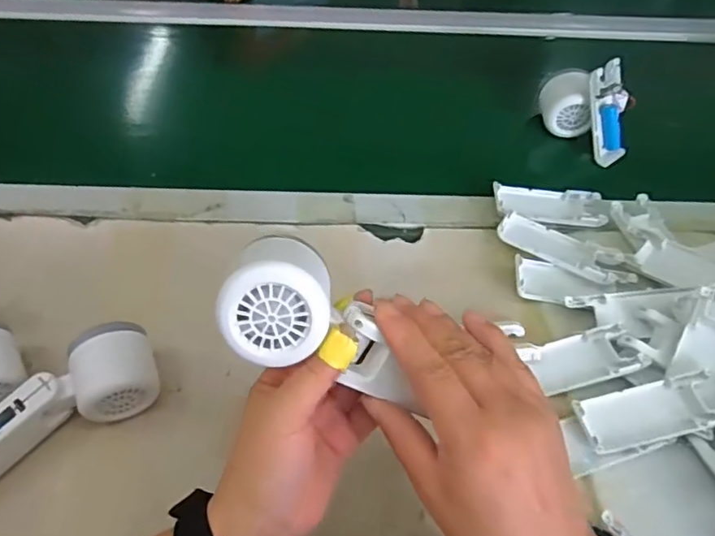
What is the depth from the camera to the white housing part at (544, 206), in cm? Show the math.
Edge pixels: (494, 201), (609, 212)
True span across the view ~ 11.4 cm
Apparent span = sqrt((609 - 494)**2 + (212 - 201)**2) = 116 px
Focal length ~ 560 px
Depth = focal length * true span / apparent span = 560 * 11.4 / 116 = 55.0 cm
